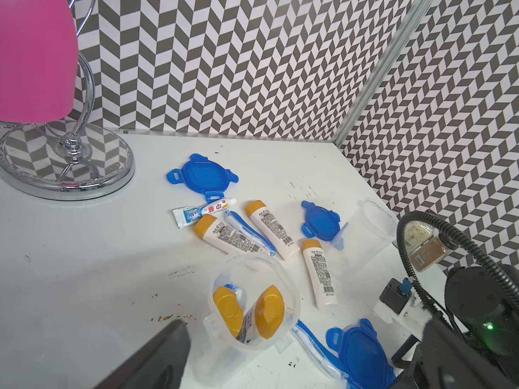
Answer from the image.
1. Measure how far the toothpaste tube @ column 188, row 214 is from the gripper's fingertips.
A. 19.0 cm
B. 33.3 cm
B
2. Give the along-axis distance from the fingertip plane to the blue lid @ column 205, row 177.
A. 35.0 cm
B. 17.0 cm
C. 72.3 cm
D. 149.3 cm
A
3. How far is the blue lid @ column 205, row 177 laterally from where the fingertips are?
A. right by 16.7 cm
B. left by 16.7 cm
B
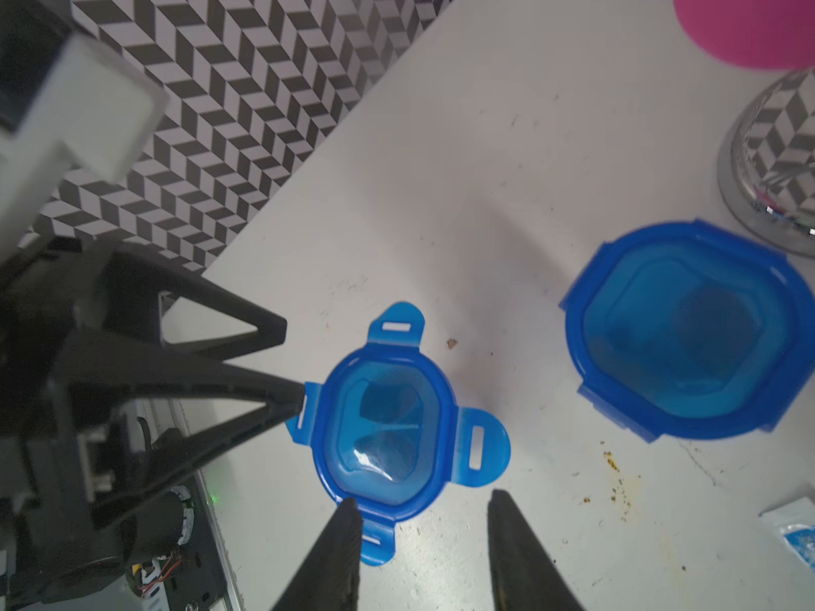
4. Measure how far the lid @ column 695, row 323 is from the gripper's fingertips.
A. 13.5 cm
B. 8.3 cm
A
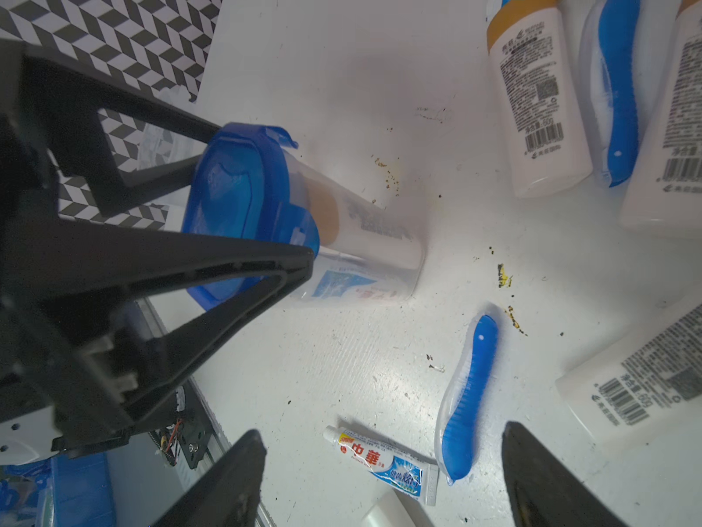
5. Measure how far the blue lid @ column 238, row 202 is from the gripper's fingertips.
A. 5.4 cm
B. 1.4 cm
C. 2.7 cm
D. 10.7 cm
D
